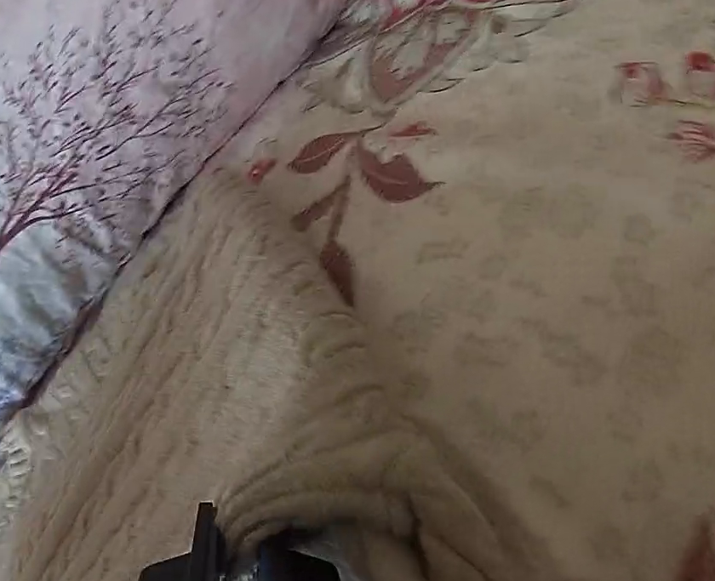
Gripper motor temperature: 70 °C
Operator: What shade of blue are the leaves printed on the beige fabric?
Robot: They're reddish-brown, not blue.
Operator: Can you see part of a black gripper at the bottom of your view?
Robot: Yes, black gripper parts are visible at the bottom edge.
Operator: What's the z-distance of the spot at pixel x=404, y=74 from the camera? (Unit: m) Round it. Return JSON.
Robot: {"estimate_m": 0.18}
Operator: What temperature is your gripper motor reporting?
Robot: My gripper motor is reporting 70 °C.
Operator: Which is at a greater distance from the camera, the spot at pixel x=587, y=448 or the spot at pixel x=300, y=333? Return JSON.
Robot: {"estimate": "spot at pixel x=300, y=333"}
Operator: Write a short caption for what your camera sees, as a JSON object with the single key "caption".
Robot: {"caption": "A black gripper by rumpled, patterned beige fabric next to pink fabric with a tree print"}
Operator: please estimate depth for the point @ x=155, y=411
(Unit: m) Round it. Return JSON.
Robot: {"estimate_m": 0.16}
